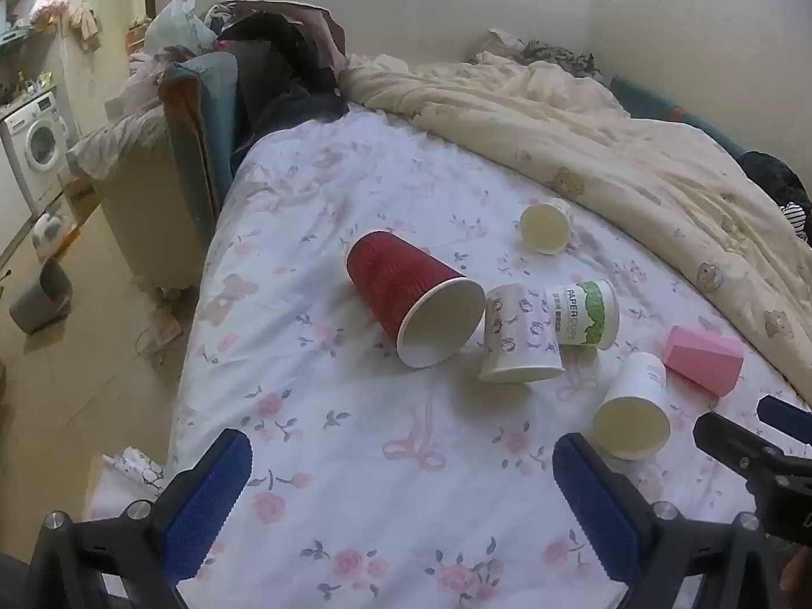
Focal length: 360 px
**Question:** A person faces the camera. To push the red cup near [426, 307] toward the pink block near [695, 359], which way should they slide it, their left or right?
**Answer:** left

**Question:** Moving a pointer rightward across the image, is the red cup near [426, 307] reached after the white paper cup near [631, 426]?
**Answer:** no

**Question:** If rows were numbered upward starting from the bottom edge, which of the red cup near [426, 307] or the white paper cup near [631, 426] would be in a higher-numbered row?
**Answer:** the red cup

